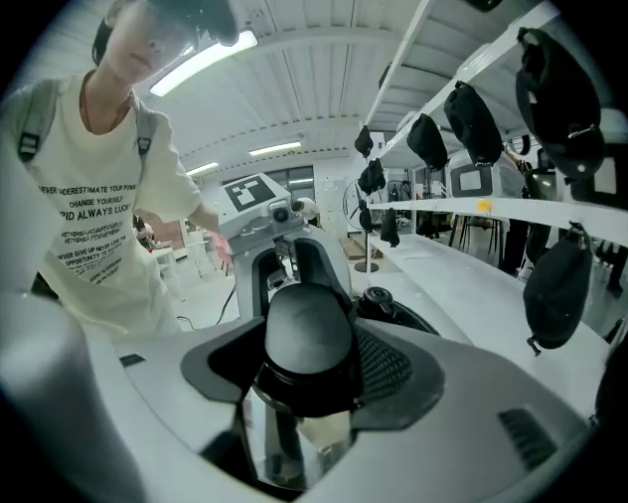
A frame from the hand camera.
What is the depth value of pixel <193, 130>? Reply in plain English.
Pixel <193, 130> sits about 1.92 metres away.
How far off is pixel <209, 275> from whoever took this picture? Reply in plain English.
Pixel <209, 275> sits about 2.69 metres away.
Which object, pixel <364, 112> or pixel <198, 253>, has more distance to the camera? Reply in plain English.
That would be pixel <198, 253>.
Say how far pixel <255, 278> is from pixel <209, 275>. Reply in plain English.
It's about 3.33 metres.
